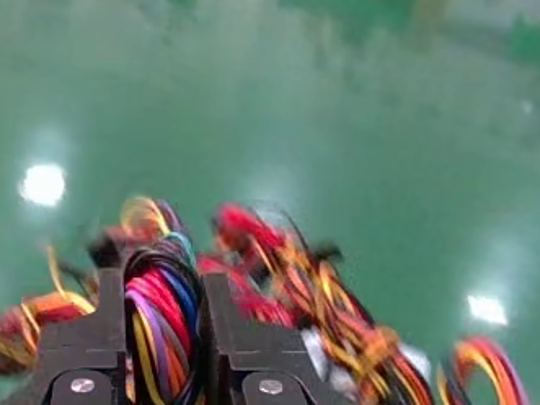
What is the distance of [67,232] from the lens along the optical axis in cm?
208.9

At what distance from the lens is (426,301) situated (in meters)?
2.065

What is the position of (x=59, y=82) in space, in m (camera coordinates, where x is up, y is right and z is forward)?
(0.490, -0.852, 2.847)

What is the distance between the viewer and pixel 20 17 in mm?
3301

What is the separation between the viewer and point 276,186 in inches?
97.67

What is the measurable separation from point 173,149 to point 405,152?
84.6cm

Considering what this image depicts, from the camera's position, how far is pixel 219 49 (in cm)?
330.6

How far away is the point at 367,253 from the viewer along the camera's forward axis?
86.84 inches

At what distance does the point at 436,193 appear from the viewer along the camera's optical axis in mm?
2567

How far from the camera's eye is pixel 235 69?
316.9cm

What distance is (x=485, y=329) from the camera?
6.586 ft

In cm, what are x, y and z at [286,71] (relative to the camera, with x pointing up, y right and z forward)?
(55.7, 5.0, 322.5)

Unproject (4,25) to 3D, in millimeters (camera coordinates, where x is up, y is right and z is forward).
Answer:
(822, -1219, 3202)
